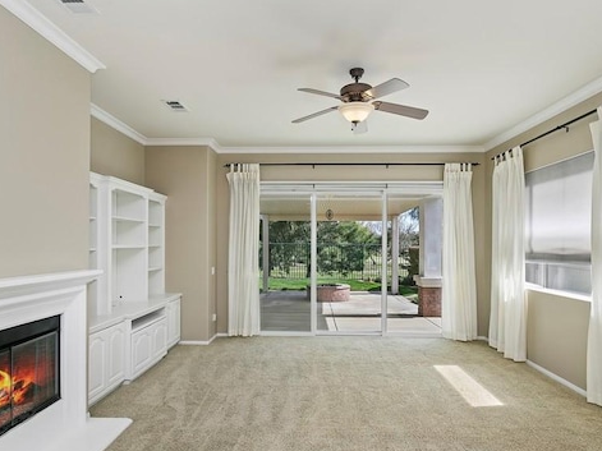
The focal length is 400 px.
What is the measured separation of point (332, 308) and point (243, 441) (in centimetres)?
374

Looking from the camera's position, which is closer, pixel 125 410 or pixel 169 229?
pixel 125 410

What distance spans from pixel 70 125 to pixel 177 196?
2.65m

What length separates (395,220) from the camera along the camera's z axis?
6135 millimetres

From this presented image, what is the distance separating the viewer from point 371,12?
8.04ft

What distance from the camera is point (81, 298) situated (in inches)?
112

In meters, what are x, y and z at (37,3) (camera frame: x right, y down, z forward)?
(-1.53, -1.29, 2.37)

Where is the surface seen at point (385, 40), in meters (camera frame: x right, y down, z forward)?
(0.58, -1.26, 2.78)

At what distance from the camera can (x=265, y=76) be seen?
3367 millimetres

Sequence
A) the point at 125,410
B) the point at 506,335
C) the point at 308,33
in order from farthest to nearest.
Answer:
the point at 506,335 > the point at 125,410 > the point at 308,33

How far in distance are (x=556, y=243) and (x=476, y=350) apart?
174 centimetres

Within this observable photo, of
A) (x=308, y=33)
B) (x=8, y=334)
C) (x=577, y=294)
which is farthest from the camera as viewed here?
(x=577, y=294)

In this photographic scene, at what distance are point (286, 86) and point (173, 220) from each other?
2782mm

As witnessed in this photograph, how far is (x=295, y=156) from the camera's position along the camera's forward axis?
19.5 ft

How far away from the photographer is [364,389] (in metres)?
3.73

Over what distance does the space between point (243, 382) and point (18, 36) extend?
3.24m

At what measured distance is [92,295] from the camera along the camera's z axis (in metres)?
3.83

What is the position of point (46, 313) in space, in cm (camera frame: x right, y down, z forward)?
(-164, 57, 255)

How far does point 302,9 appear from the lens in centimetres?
242

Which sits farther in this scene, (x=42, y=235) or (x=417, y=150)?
(x=417, y=150)

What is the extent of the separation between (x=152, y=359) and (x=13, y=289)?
2.49 m

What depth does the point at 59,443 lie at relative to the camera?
260 cm

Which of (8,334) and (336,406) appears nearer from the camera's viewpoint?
(8,334)
